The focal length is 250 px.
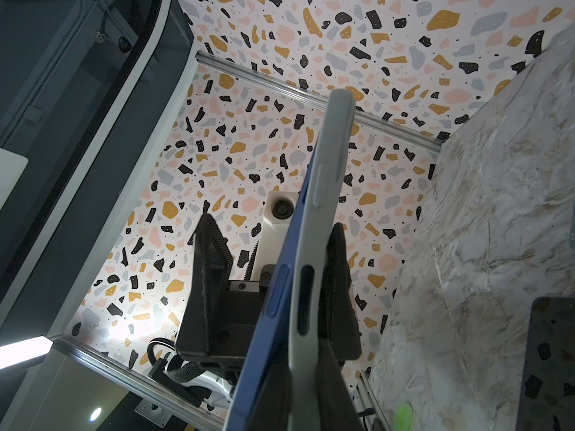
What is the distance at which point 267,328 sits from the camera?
85 mm

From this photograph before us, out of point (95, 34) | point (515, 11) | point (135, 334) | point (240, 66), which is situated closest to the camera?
point (515, 11)

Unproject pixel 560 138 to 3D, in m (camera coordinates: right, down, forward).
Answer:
(0.370, -0.097, 0.309)

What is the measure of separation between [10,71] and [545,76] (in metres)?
2.751

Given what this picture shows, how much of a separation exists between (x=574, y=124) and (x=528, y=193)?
3.65 inches

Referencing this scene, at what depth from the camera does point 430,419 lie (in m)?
0.372

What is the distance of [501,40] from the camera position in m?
0.467

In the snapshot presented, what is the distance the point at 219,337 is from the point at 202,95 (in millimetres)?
995

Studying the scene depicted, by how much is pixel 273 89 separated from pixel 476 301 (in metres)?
0.859

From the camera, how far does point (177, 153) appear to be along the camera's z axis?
37.75 inches

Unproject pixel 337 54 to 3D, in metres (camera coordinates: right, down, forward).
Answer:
(0.142, -0.424, 0.686)

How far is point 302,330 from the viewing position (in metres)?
0.079

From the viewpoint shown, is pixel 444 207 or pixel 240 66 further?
pixel 240 66

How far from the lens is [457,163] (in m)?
0.601

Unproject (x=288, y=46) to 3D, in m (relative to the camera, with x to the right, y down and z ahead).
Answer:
(0.005, -0.478, 0.748)

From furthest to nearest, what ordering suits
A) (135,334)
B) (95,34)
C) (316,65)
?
(95,34), (135,334), (316,65)

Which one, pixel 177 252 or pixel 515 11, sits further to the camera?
pixel 177 252

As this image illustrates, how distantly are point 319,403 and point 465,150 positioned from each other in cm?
70.6

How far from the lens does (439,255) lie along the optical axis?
52.3 centimetres

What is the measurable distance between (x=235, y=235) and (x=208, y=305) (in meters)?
0.740

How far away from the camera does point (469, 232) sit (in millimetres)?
441

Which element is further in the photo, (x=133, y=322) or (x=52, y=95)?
(x=52, y=95)

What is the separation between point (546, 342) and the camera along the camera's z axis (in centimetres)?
23.1
